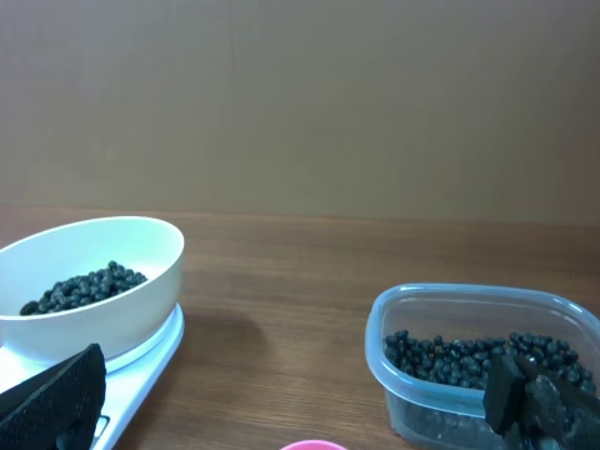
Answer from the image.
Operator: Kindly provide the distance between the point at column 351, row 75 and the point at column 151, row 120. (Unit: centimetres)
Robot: approximately 31.7 cm
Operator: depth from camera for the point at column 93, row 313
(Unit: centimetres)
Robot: approximately 27.3 cm
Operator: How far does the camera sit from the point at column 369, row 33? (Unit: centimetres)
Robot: approximately 52.7 cm
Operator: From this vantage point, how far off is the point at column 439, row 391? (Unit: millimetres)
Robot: approximately 232 mm
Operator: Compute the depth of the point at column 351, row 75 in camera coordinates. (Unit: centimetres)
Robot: approximately 55.3 cm
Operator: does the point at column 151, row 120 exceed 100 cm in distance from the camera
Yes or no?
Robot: no
